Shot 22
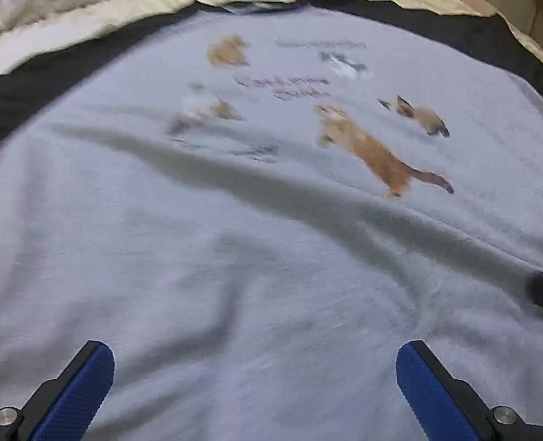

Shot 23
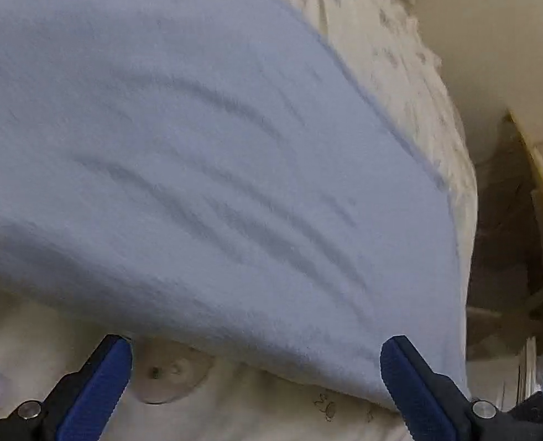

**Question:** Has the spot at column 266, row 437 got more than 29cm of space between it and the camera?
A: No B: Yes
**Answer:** A: No

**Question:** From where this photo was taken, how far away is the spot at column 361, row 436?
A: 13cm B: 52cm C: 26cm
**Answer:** C: 26cm

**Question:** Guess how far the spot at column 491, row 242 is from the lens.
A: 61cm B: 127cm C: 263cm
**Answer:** B: 127cm

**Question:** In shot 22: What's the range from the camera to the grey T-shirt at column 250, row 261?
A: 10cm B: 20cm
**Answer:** B: 20cm

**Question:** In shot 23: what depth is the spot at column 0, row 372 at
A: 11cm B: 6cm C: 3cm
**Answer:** A: 11cm

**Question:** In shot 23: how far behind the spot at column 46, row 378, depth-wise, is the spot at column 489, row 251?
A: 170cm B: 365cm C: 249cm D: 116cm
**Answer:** D: 116cm

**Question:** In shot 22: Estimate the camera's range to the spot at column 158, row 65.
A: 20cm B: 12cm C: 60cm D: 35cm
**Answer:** D: 35cm

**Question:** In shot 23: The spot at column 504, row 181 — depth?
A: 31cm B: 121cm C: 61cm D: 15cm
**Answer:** B: 121cm

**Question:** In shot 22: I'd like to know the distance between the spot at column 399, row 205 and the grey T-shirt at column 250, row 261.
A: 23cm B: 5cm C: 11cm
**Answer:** C: 11cm

